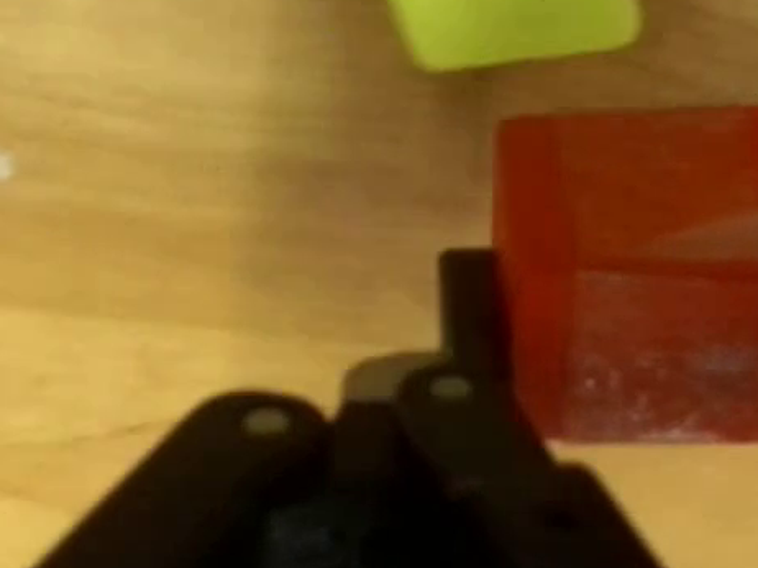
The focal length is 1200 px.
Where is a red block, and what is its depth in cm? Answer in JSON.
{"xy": [676, 268], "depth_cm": 13.3}
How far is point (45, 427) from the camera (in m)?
0.221
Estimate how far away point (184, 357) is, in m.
0.215
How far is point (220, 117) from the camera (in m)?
0.192
